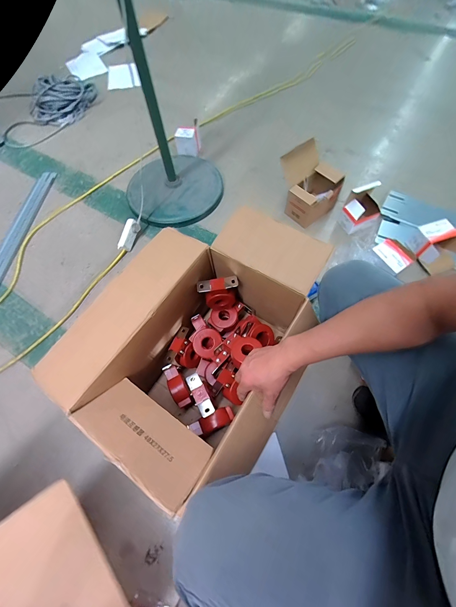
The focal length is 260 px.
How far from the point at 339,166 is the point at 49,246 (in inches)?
51.36

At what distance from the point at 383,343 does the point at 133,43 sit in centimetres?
92.6

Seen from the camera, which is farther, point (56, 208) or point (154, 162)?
point (56, 208)

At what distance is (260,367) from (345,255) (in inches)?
23.80

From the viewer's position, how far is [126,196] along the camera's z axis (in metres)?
1.088

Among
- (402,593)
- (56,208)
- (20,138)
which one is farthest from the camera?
(20,138)

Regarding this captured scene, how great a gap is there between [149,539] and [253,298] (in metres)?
0.646

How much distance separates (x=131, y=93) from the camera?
1.417m

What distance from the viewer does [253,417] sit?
1.663 feet

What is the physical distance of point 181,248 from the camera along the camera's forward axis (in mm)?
667

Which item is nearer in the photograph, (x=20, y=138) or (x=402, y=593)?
(x=402, y=593)

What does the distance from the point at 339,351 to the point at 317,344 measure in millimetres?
36

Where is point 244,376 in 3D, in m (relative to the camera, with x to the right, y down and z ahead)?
(0.031, 0.139, 0.496)

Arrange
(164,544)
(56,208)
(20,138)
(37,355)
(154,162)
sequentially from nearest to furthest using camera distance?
(164,544), (37,355), (154,162), (56,208), (20,138)

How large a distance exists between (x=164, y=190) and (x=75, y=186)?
0.439 m

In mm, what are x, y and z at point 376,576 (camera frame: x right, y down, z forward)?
(177, 325, 312)

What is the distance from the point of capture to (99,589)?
452mm

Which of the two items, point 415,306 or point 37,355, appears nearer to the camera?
point 415,306

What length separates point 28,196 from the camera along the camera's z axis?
44.58 inches

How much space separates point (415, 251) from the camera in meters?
0.882

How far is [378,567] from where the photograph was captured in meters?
0.317

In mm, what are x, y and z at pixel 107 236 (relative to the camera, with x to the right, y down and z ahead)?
(-475, -265, 1031)

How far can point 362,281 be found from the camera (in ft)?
1.568
